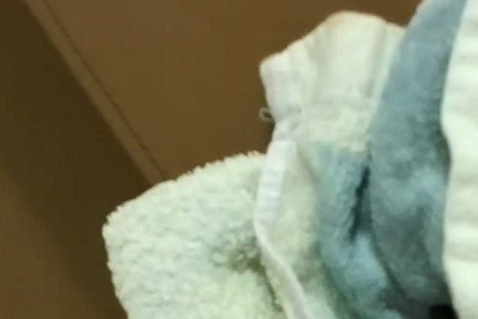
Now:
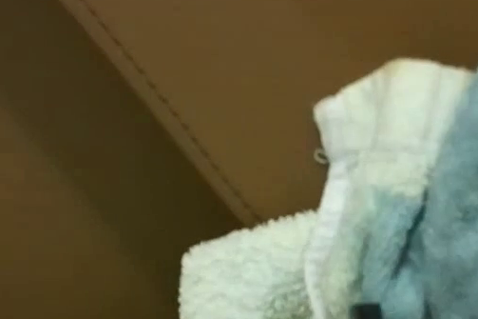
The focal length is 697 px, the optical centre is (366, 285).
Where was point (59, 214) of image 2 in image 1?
out of view
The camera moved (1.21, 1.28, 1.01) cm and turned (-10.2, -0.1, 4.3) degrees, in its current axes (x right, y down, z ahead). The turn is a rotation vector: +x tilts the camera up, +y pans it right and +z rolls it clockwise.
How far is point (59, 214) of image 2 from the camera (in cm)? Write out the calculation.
Match in image 1: out of view, so can't triangulate
Depth by eye: about 47.0 cm
